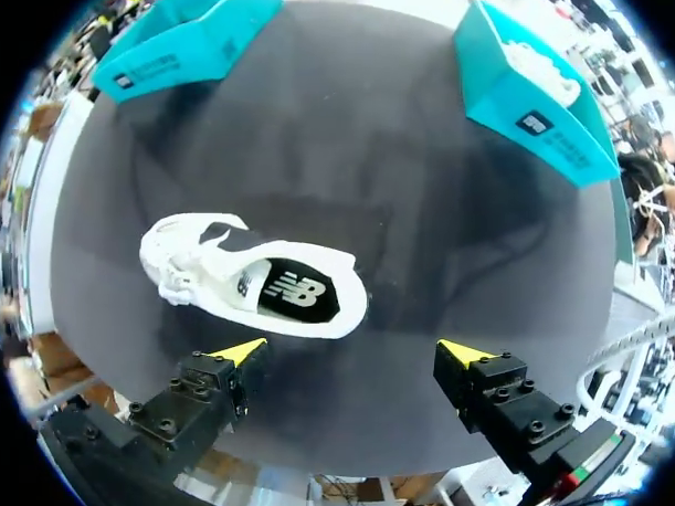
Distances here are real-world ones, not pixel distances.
the spot at pixel <520, 200> ↔ the spot at pixel <514, 166> distance	63 mm
estimated depth of the spot at pixel <410, 187>	286 mm
camera depth of the spot at pixel <514, 166>	295 mm
estimated depth of the spot at pixel <333, 224>	281 mm
the spot at pixel <524, 129> to the spot at pixel <410, 187> straight line	249 mm
